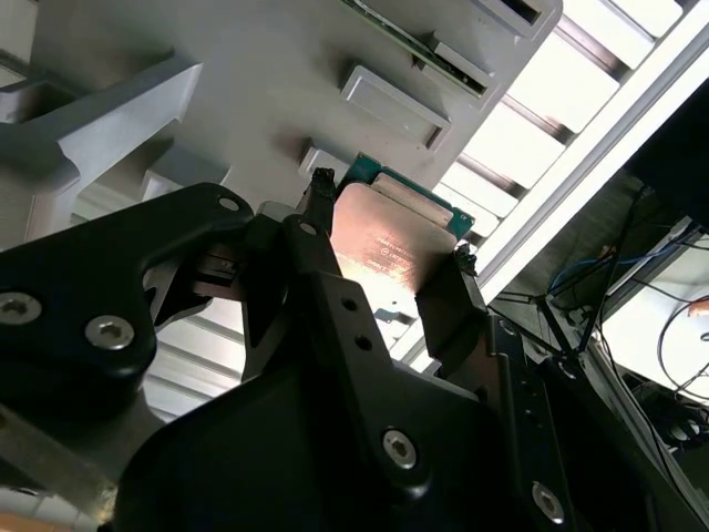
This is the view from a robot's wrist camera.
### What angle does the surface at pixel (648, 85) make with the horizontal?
0 deg

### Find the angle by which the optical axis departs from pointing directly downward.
36 deg

